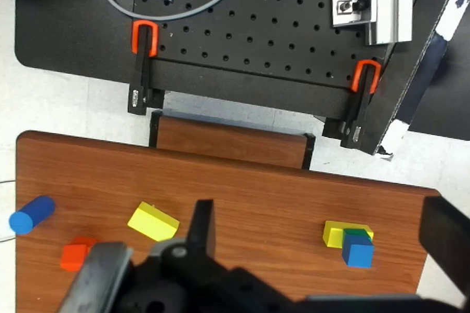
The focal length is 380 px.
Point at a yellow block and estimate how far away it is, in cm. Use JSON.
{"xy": [153, 221], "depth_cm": 48.8}
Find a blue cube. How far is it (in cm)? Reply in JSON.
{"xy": [358, 255], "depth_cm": 45.7}
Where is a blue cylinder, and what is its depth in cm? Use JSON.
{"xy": [32, 214], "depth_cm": 48.3}
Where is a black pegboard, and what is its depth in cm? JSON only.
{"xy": [255, 29], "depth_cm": 47.0}
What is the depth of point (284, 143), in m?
1.165
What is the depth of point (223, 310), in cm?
8.7
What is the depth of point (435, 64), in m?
0.462
